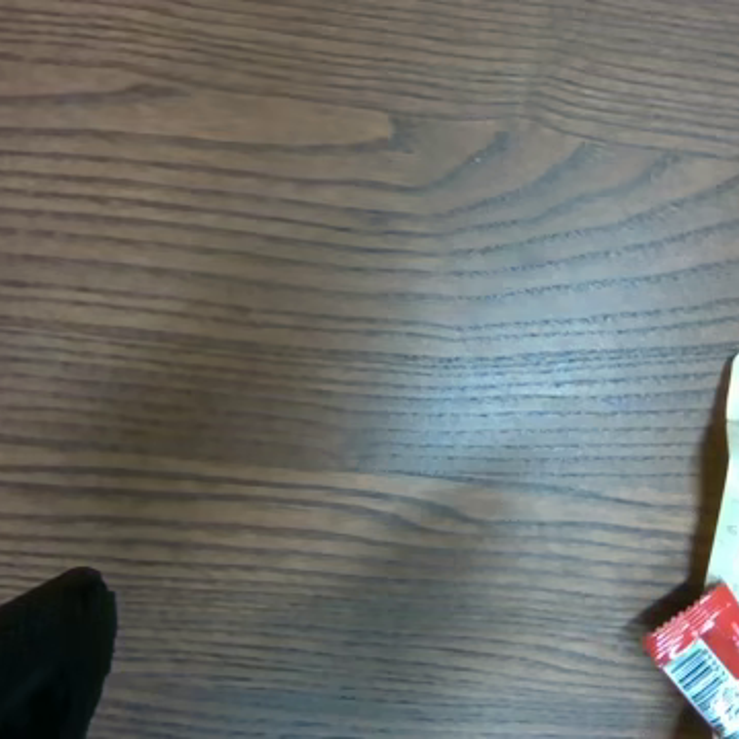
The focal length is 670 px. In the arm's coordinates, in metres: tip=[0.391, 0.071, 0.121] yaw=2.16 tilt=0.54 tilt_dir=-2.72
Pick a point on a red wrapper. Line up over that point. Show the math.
Red wrapper: pixel (707, 647)
Spot straight below the gripper: (412, 502)
Offset right in the picture ≈ 0.094 m
Offset up in the picture ≈ -0.043 m
Picture right, in the arm's axes = (cos(yaw), sin(yaw)) = (cos(2.16), sin(2.16)) = (-0.556, 0.831)
Picture up, in the arm's axes = (-sin(yaw), cos(yaw)) = (-0.831, -0.556)
Move = offset right × picture right + offset up × picture up = 0.094 × (-0.556, 0.831) + (-0.043) × (-0.831, -0.556) = (-0.017, 0.102) m
Target = tip + move = (0.391, 0.071) + (-0.017, 0.102) = (0.374, 0.173) m
Distance to move = √((-0.017)² + 0.102²) = 0.103 m
Lined up before the move (within 0.02 m)? 0.103 ≥ 0.02, so no
